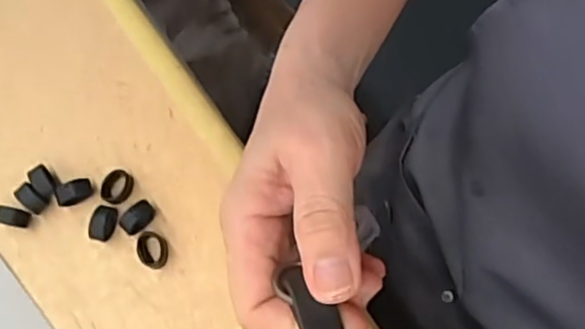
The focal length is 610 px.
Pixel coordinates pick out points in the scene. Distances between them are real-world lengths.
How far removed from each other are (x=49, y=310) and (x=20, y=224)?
2.15 inches

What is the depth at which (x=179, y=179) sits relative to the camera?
0.37 m

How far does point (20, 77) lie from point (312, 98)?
23.8 centimetres

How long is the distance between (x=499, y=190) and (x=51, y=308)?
0.844ft

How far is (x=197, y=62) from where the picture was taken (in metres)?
1.02

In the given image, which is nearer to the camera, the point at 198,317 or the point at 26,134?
the point at 198,317

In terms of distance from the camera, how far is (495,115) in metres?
0.29

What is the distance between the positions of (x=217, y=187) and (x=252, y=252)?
0.12 metres

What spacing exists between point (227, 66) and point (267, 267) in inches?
32.49

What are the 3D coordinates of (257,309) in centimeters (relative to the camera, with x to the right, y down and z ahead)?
(-1.4, 5.8, 24.2)

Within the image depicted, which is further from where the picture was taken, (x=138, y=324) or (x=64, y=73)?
(x=64, y=73)

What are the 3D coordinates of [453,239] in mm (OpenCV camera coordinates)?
(106, 49, 400)

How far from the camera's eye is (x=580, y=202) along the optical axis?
26.3cm

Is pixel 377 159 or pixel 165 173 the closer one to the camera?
pixel 165 173

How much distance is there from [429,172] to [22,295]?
27.3cm

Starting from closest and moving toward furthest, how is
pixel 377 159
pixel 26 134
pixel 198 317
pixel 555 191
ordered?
pixel 555 191, pixel 198 317, pixel 26 134, pixel 377 159

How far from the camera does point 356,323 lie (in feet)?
0.77

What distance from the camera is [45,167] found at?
1.231 feet

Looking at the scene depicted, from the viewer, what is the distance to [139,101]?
389 mm

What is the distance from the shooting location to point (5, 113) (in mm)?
396

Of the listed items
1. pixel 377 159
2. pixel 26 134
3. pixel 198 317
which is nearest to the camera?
pixel 198 317

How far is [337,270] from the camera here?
225mm

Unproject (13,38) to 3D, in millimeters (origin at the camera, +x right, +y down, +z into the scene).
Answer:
(-192, -87, 419)
